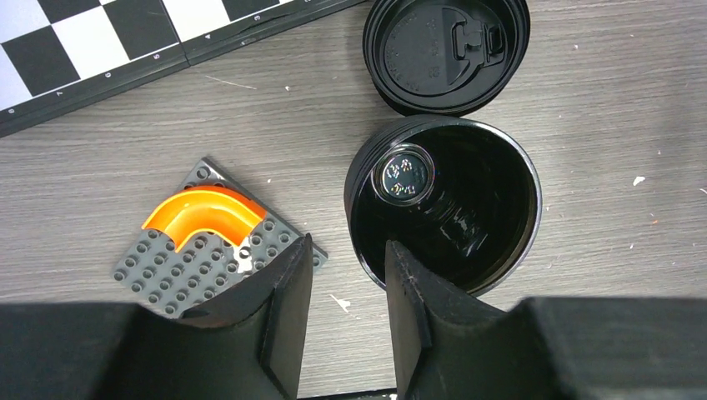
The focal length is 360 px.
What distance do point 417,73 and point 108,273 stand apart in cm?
29.2

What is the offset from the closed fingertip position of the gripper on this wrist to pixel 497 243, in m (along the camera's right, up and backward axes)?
(0.077, -0.004, -0.037)

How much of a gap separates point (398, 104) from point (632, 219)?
0.847 feet

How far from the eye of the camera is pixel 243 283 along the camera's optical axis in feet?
0.314

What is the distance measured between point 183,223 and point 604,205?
35.3 cm

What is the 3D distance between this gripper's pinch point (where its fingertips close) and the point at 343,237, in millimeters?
157

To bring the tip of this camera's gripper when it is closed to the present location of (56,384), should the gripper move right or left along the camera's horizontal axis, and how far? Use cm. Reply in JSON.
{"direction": "left", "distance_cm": 2.2}

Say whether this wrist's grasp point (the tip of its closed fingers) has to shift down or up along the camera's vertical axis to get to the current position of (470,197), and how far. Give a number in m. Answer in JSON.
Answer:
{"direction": "up", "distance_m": 0.021}

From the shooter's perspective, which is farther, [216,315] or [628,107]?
[628,107]

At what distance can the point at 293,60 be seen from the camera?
265mm

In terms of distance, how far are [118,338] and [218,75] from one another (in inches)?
10.49

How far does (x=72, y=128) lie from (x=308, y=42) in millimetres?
189

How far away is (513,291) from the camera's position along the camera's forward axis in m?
0.333

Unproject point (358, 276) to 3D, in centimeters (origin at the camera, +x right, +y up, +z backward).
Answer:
(0.4, -6.5, -31.7)

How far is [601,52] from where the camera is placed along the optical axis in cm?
27.9

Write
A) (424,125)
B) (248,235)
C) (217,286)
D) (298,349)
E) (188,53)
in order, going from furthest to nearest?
(217,286), (248,235), (188,53), (424,125), (298,349)

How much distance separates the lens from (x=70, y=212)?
0.284 m

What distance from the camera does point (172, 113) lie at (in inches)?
10.59

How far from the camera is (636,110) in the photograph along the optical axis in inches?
11.58

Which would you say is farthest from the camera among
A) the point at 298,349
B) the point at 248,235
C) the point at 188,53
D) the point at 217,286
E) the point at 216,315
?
the point at 217,286

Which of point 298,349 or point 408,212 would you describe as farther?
point 408,212

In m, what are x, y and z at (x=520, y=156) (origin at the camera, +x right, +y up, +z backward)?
(0.073, 0.020, -0.156)

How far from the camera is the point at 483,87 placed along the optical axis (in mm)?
209

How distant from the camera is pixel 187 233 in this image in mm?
268

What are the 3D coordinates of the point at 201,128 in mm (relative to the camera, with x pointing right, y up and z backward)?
(-116, 56, -274)

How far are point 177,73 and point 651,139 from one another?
386 mm

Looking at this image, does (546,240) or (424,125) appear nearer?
(424,125)
